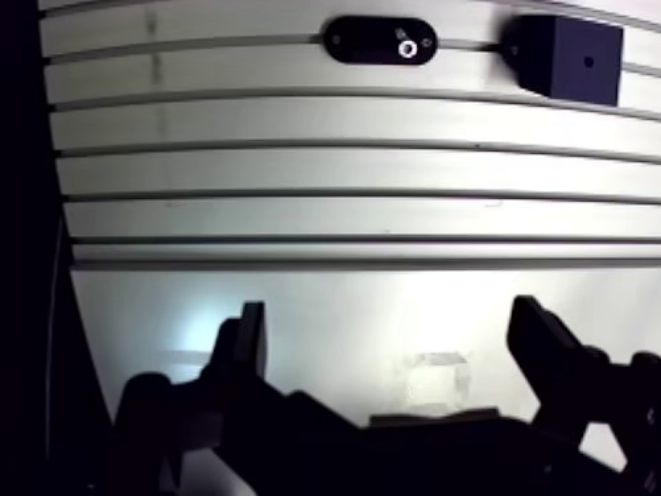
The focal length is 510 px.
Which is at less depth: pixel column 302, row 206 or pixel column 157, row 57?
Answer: pixel column 157, row 57
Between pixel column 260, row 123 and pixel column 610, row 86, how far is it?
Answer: approx. 331mm
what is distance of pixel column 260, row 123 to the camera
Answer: approx. 469mm
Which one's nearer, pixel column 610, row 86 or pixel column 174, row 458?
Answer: pixel column 174, row 458
